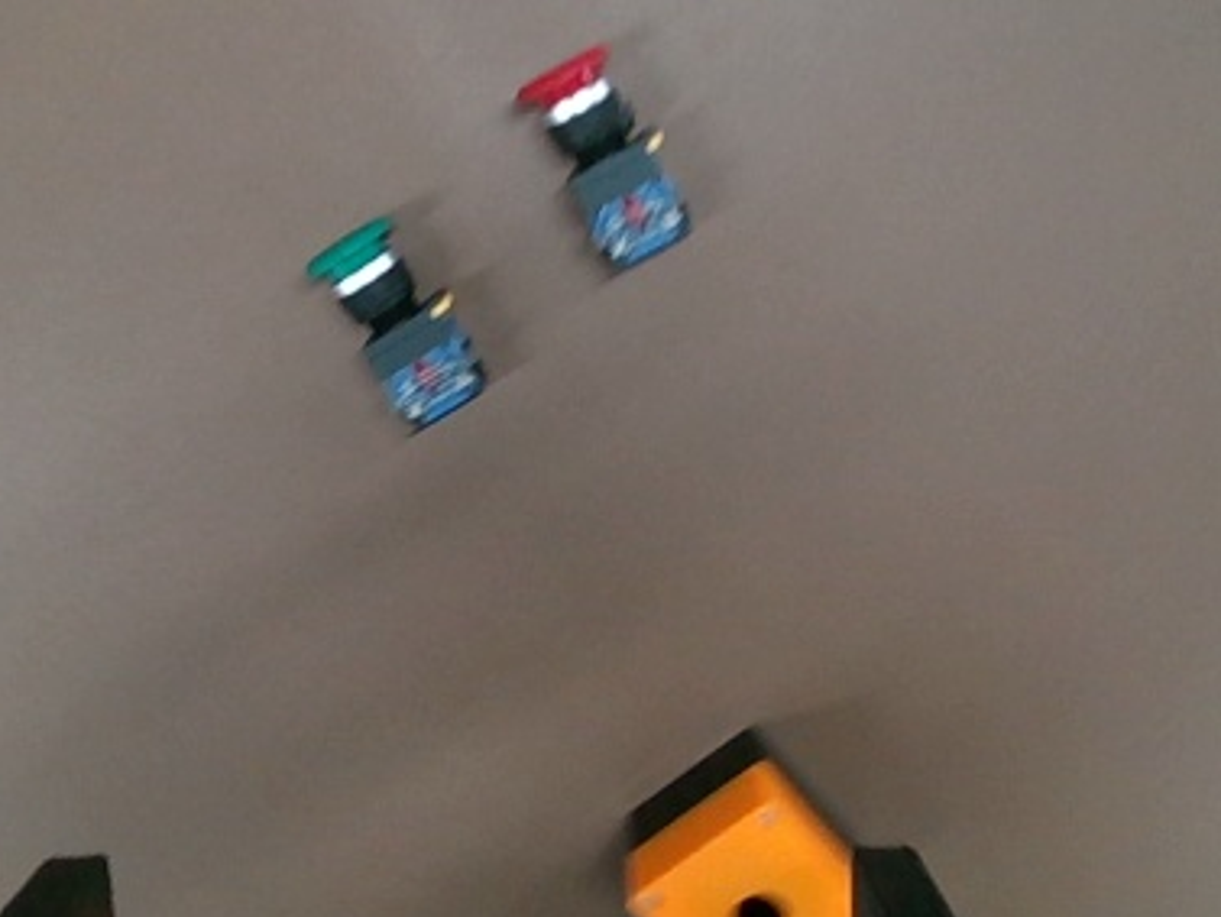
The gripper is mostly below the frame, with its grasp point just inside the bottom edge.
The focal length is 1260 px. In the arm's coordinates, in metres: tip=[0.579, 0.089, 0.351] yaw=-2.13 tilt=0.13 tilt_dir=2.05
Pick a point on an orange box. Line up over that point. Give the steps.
Orange box: pixel (736, 873)
Where the gripper would land: (592, 361)
Offset right in the picture ≈ 0.060 m
Offset up in the picture ≈ -0.195 m
Picture right, in the arm's axes = (cos(yaw), sin(yaw)) = (cos(-2.13), sin(-2.13)) = (-0.531, -0.848)
Picture up, in the arm's axes = (-sin(yaw), cos(yaw)) = (0.848, -0.531)
Move = offset right × picture right + offset up × picture up = 0.060 × (-0.531, -0.848) + (-0.195) × (0.848, -0.531) = (-0.197, 0.053) m
Target = tip + move = (0.579, 0.089) + (-0.197, 0.053) = (0.382, 0.142) m
Length of the move = √((-0.197)² + 0.053²) = 0.204 m
Lined up already (within 0.02 m)? 0.204 ≥ 0.02, so no
